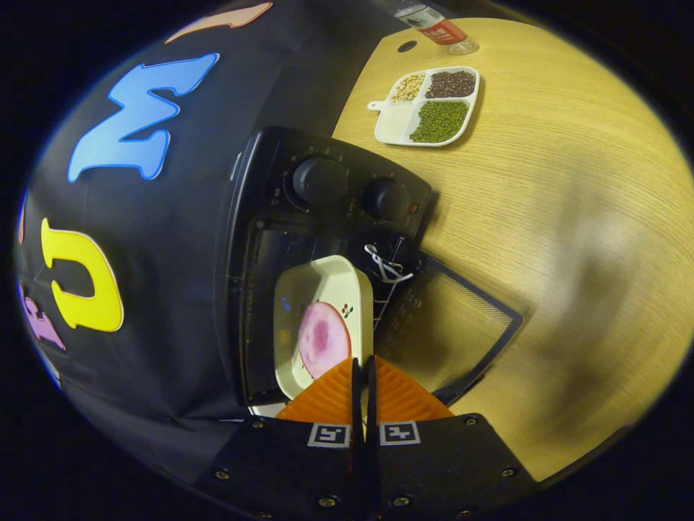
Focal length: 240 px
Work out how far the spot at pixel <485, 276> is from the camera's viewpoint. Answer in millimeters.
approx. 187 mm
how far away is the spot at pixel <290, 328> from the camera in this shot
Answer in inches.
approx. 8.4 in
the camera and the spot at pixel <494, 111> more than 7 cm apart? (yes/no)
yes
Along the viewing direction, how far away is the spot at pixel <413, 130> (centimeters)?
approx. 24.0 cm
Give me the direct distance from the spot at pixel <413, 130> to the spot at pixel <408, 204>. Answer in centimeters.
approx. 14.1 cm
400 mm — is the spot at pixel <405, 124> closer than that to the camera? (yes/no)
yes
